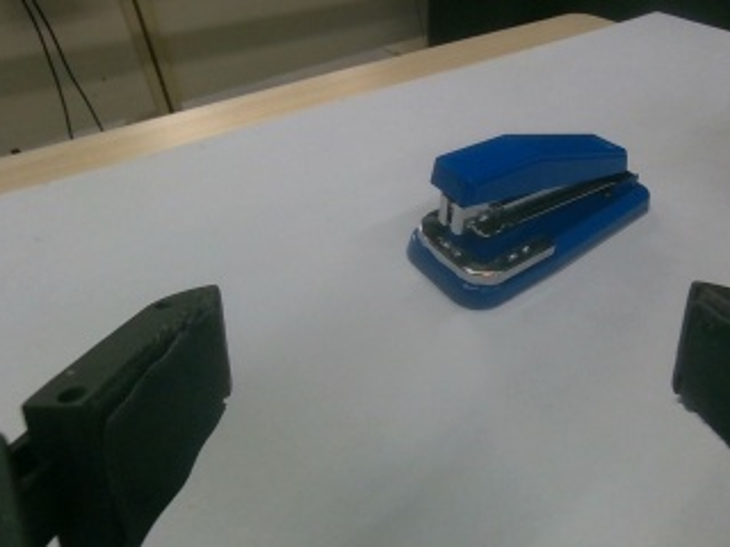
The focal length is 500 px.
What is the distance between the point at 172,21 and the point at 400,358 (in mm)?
1373

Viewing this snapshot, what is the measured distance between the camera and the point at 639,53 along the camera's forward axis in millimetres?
425

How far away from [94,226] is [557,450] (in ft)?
0.827

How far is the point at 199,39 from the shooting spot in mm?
1348

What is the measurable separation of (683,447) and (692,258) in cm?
10.8

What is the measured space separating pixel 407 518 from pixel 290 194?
0.189 meters

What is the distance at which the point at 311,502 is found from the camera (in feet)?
0.529

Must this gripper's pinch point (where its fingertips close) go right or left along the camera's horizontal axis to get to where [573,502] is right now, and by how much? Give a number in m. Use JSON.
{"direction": "right", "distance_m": 0.049}

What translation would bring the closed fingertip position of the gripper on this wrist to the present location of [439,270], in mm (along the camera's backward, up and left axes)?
(-110, 9, -16)

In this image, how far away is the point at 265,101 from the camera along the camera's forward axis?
0.433 m

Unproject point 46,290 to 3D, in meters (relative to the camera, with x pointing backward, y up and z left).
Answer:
(-0.241, -0.008, 0.147)

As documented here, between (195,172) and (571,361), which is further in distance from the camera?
(195,172)

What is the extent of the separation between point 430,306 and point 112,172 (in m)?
0.220

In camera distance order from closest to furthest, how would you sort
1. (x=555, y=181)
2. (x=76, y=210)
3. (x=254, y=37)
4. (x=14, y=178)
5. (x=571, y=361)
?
(x=571, y=361)
(x=555, y=181)
(x=76, y=210)
(x=14, y=178)
(x=254, y=37)

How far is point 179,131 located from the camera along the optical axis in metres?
0.397

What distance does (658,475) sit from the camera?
159 mm

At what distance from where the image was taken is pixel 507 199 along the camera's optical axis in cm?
21.8

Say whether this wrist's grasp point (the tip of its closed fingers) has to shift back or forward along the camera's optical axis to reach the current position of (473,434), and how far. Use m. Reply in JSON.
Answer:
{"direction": "forward", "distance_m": 0.062}

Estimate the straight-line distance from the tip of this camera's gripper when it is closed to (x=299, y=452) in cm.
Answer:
9.2

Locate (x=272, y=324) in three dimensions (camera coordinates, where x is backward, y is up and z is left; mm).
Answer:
(-217, -22, 39)

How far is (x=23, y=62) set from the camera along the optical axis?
1140mm

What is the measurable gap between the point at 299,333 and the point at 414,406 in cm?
5.9

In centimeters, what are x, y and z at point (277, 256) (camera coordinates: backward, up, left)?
(-25.0, 0.8, 4.3)

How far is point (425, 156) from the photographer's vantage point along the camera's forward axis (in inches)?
12.31

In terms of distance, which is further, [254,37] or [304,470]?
[254,37]

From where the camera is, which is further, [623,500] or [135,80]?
[135,80]

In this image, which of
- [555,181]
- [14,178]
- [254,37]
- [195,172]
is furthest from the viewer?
[254,37]
